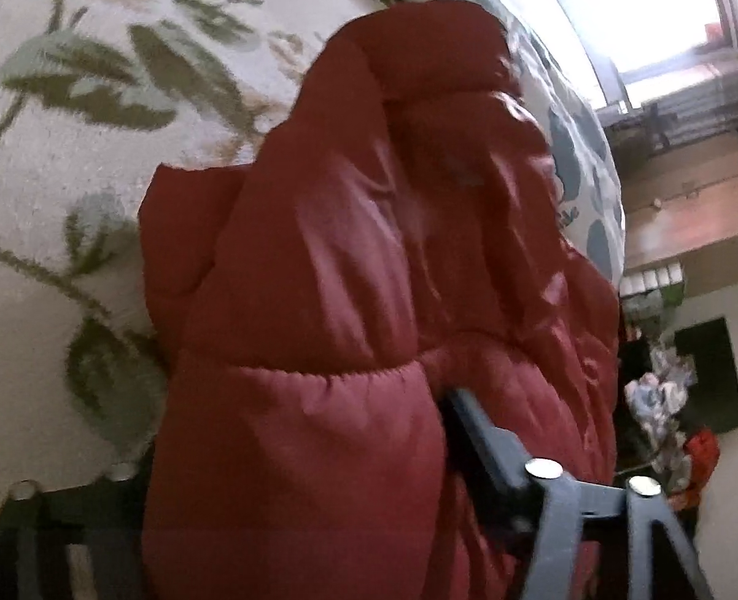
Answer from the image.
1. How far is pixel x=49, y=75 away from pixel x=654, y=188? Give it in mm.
Approx. 2625 millimetres
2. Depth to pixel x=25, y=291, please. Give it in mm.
Approx. 69 millimetres
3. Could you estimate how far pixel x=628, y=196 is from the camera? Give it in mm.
Approx. 1955 millimetres
